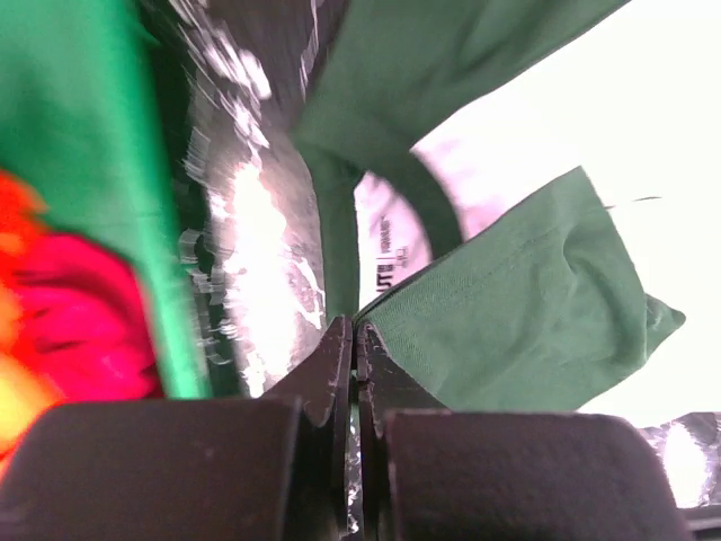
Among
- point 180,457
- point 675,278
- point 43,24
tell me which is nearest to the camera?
point 180,457

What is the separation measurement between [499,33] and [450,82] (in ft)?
0.121

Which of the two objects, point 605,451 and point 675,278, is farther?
point 675,278

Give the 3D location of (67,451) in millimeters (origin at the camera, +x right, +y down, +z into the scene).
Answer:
(-21, 13, 31)

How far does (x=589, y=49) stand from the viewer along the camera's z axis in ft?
0.816

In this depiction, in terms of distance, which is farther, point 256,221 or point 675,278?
point 675,278

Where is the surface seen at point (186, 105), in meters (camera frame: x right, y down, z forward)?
(-0.101, -0.097, 0.250)

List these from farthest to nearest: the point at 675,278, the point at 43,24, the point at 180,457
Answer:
1. the point at 675,278
2. the point at 43,24
3. the point at 180,457

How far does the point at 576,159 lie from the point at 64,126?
0.301 m

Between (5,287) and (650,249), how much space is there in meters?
0.386

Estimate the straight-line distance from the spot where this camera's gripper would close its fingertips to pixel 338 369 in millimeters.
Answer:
52

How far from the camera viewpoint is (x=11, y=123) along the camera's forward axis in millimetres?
243

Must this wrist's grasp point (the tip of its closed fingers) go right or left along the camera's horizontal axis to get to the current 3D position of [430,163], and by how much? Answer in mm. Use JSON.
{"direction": "right", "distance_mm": 43}

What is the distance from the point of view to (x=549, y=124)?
262 millimetres

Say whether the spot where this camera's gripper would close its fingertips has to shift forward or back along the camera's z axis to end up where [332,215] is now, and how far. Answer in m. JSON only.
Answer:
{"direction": "forward", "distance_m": 0.126}

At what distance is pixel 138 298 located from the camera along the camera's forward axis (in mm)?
262

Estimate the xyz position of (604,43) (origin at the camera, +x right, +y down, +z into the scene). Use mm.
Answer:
(138, -132, 247)

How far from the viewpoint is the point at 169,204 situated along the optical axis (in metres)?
0.264

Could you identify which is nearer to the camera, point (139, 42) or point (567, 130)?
point (139, 42)

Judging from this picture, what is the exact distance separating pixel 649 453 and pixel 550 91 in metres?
0.270

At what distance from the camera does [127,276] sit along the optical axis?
26.1cm

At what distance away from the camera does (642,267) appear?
0.969 feet

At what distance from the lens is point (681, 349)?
32.2 cm

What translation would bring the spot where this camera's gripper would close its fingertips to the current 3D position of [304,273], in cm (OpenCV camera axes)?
(-3.6, -2.0, 13.8)

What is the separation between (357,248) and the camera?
28.2cm

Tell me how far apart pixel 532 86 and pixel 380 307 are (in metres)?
0.177

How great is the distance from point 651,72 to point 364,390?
0.278 meters
